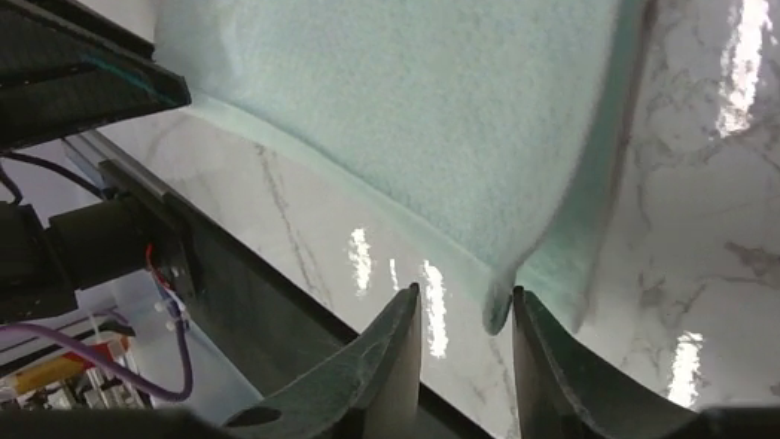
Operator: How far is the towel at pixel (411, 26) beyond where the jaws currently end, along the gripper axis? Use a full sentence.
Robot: The along-axis distance from the fingertips to the towel at pixel (411, 26) works out to 7.2 cm.
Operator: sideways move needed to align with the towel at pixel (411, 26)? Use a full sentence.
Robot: The left/right gap between the gripper fingers and the towel at pixel (411, 26) measures 1.6 cm to the left.
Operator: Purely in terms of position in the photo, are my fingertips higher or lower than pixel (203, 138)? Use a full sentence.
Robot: In the photo, the fingertips appear lower than pixel (203, 138).
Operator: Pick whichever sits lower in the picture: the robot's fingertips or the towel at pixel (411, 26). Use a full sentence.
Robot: In the picture, the robot's fingertips appear lower than the towel at pixel (411, 26).
